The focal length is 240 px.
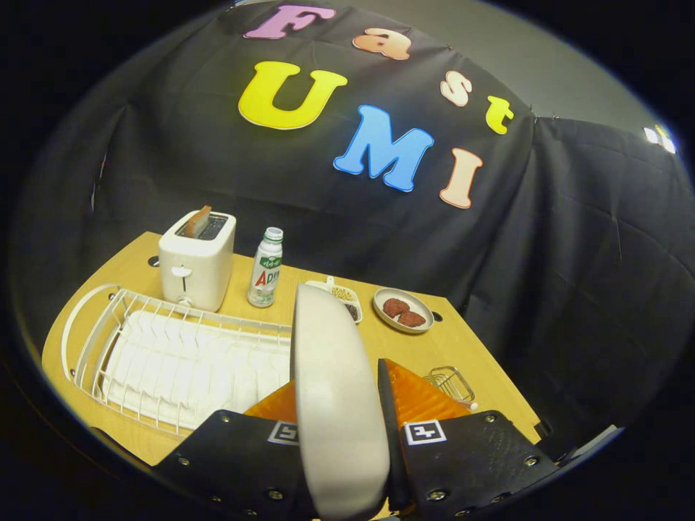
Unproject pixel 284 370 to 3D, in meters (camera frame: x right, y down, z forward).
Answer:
(-0.112, 0.214, 0.357)

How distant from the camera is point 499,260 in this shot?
1.052 meters

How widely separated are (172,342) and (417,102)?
1128 millimetres

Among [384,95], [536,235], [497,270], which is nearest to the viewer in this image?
[384,95]

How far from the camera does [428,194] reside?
2.981 feet

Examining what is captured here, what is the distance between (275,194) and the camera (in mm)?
739

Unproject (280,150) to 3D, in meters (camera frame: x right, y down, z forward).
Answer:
(-0.222, -0.413, 0.675)

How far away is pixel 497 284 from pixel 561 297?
1.211 ft

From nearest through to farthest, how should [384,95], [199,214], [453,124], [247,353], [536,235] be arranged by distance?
1. [247,353]
2. [199,214]
3. [384,95]
4. [453,124]
5. [536,235]

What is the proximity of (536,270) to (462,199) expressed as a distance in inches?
20.93

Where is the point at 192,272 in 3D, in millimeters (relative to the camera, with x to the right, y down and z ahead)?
(-264, 20, 341)

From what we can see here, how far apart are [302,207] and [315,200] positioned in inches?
2.04

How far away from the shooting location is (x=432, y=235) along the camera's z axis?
99.1 cm

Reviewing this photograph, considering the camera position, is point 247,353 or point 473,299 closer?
point 247,353

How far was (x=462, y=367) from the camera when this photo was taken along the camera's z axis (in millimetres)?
502

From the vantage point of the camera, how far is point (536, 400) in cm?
61.6

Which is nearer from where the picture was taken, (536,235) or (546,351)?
(546,351)

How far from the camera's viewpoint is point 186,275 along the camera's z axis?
33.0cm

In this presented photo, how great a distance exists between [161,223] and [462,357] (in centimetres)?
106.7

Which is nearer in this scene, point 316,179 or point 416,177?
point 316,179

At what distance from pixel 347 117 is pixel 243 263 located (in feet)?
2.131

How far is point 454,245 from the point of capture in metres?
1.036

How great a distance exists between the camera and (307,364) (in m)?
0.082
